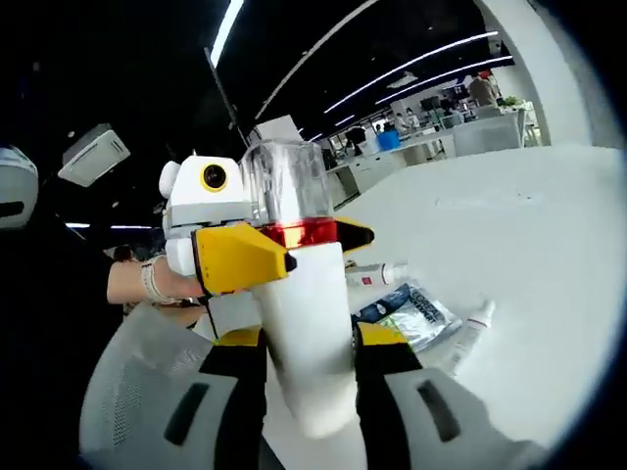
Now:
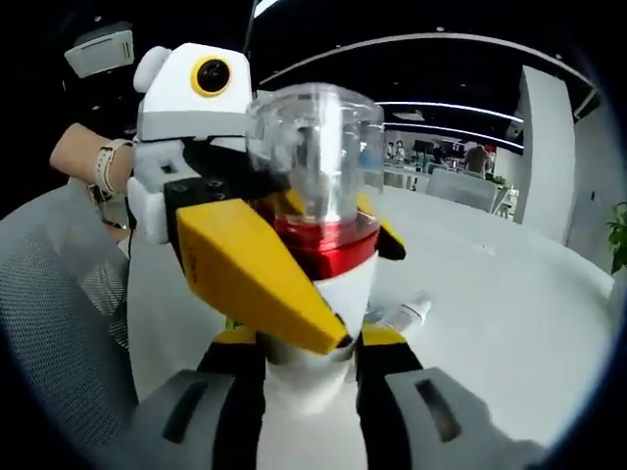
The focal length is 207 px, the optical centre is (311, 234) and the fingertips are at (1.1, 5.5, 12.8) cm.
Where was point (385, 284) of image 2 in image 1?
[450, 296]
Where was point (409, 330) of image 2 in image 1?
[477, 344]
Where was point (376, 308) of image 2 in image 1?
[450, 333]
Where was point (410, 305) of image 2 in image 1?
[475, 316]
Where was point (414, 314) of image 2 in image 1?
[480, 325]
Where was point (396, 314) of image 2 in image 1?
[465, 332]
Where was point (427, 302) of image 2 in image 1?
[490, 304]
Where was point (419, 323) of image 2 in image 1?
[486, 333]
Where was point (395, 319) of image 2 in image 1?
[464, 337]
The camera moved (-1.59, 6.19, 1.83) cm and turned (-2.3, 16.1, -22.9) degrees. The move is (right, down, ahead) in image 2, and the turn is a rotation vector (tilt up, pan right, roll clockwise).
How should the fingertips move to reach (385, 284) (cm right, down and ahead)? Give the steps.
In image 1: (450, 296)
Lens distortion: too large to triangulate
Depth ≈ 24.5 cm
Right of the camera ≈ 9.4 cm
Down from the camera ≈ 6.3 cm
From the fingertips = (right, down, depth) − fingertips = (9.4, 6.3, 24.5) − (1.1, 5.5, 12.8) = (8.3, 0.8, 11.7) cm
Between the fingers? no
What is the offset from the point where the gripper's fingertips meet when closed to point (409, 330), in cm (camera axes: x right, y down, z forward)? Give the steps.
In image 1: (477, 344)
Lens distortion: too large to triangulate
Depth ≈ 14.3 cm
Right of the camera ≈ 8.2 cm
Down from the camera ≈ 7.9 cm
From the fingertips = (right, down, depth) − fingertips = (8.2, 7.9, 14.3) − (1.1, 5.5, 12.8) = (7.1, 2.4, 1.5) cm
Between the fingers? no
